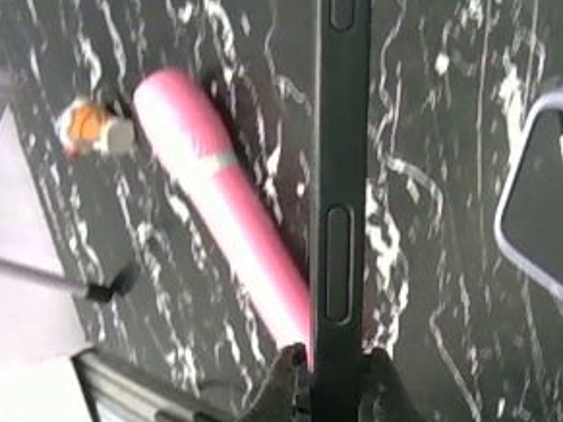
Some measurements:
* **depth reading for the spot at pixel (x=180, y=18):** 48.1 centimeters
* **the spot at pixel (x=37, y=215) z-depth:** 86.0 centimeters
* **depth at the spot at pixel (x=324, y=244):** 10.6 centimeters
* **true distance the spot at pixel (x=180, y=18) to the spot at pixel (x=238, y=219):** 13.2 centimeters
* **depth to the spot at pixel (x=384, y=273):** 39.7 centimeters
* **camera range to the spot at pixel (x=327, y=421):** 10.7 centimeters
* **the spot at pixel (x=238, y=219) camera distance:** 44.7 centimeters
